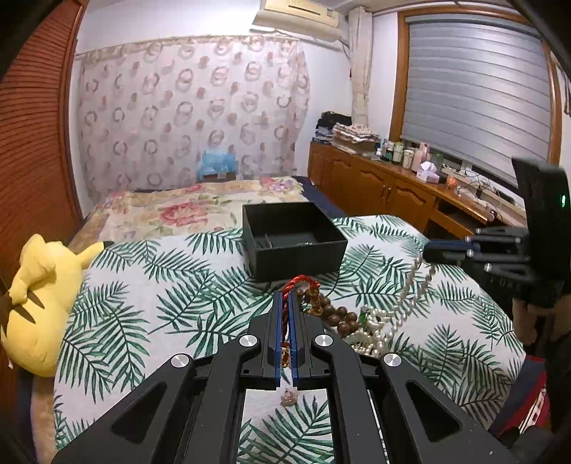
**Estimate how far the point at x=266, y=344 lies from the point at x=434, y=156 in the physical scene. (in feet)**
~5.7 ft

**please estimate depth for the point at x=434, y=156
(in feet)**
Around 4.1 ft.

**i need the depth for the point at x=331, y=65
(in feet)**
That's 5.7 ft.

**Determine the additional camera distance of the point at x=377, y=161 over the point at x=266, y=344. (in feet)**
The point at x=377, y=161 sits 4.8 ft further back.

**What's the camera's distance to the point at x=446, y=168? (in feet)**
The depth is 4.2 ft.

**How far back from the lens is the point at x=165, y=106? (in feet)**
4.7 ft or so.

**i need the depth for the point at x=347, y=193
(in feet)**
6.0 ft.

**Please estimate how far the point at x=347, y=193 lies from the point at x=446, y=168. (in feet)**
About 3.0 ft, straight-line.

